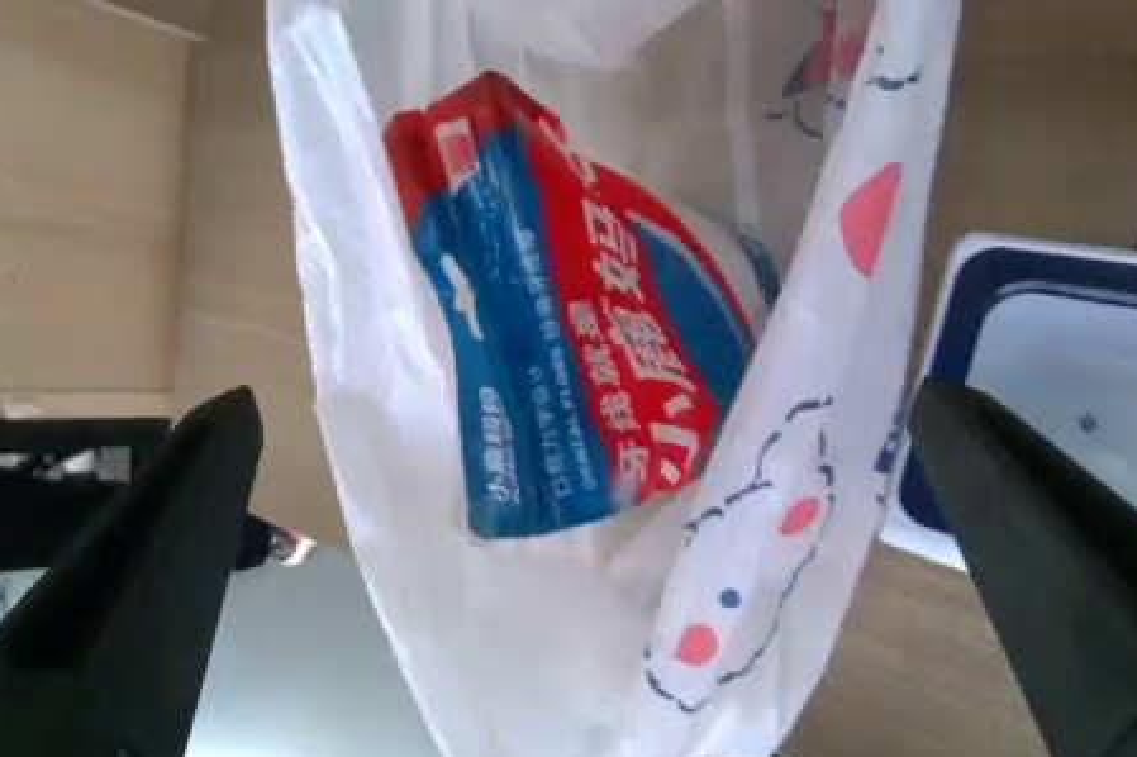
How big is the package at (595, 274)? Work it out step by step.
Physical size: about 13.5 cm
Edges: (563, 126), (645, 500)
Size in the image = sqrt((645 - 563)^2 + (500 - 126)^2) = 383 px
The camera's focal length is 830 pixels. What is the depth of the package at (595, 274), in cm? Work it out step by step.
Distance from the camera = focal length * physical size / size in the image = 830 * 13.5 / 383 = 29.3 cm
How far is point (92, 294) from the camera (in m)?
0.613
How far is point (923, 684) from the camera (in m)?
0.316
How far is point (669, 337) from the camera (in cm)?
29.0
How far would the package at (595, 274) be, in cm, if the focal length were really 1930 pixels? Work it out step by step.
Distance from the camera = focal length * physical size / size in the image = 1930 * 13.5 / 383 = 68.0 cm
